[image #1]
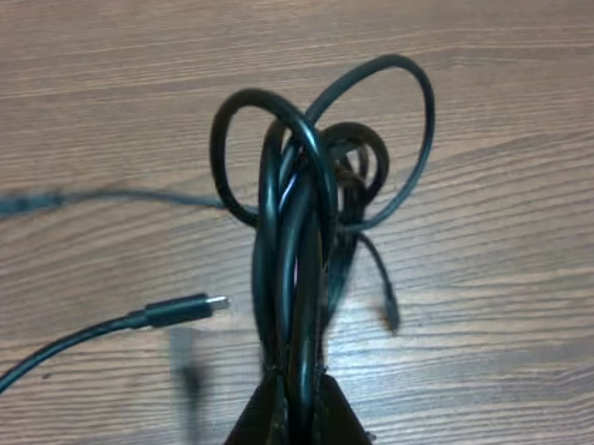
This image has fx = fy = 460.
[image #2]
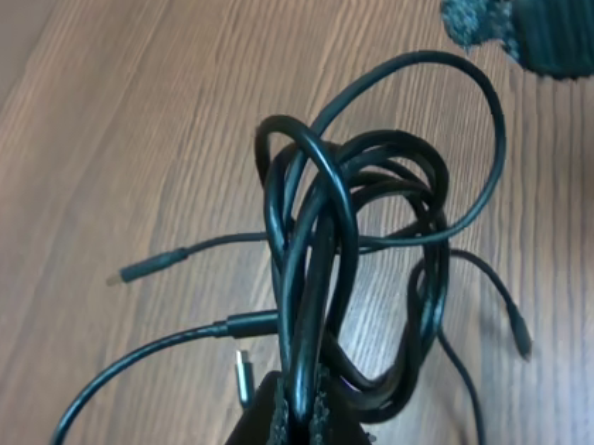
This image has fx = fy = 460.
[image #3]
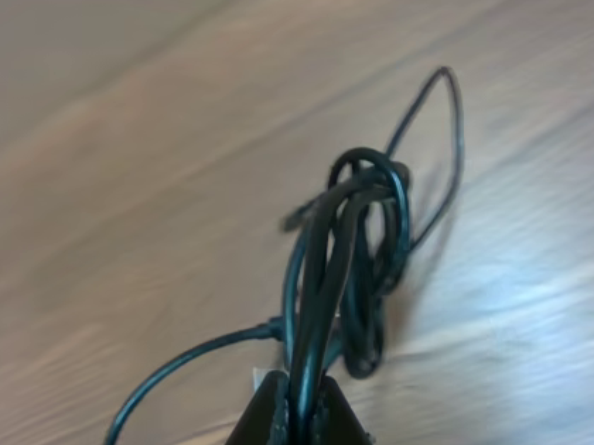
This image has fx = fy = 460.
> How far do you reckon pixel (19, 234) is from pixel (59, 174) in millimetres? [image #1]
About 55 mm.
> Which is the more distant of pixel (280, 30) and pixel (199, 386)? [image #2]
Pixel (280, 30).
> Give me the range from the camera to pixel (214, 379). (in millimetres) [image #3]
About 353 mm.
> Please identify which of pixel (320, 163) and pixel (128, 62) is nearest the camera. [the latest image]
Pixel (320, 163).
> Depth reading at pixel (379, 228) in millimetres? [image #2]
About 357 mm.
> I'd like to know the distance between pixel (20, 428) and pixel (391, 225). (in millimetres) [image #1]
About 295 mm.
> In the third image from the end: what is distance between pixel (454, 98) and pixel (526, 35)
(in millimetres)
About 109 mm.
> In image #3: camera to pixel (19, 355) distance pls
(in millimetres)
About 429 mm.
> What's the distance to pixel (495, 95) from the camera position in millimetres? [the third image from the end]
About 408 mm.
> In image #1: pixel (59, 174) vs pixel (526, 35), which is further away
Pixel (526, 35).
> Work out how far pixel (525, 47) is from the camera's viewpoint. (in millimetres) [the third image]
About 346 mm.
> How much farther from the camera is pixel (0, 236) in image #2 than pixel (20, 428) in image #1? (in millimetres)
167 mm.
